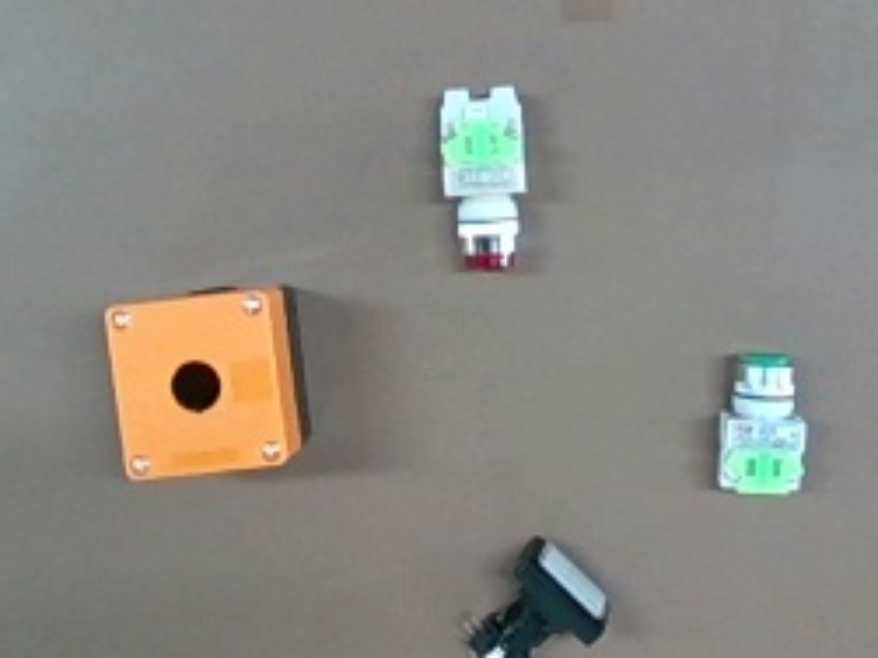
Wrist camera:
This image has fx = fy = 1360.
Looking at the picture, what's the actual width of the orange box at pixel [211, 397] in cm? 7.9 cm
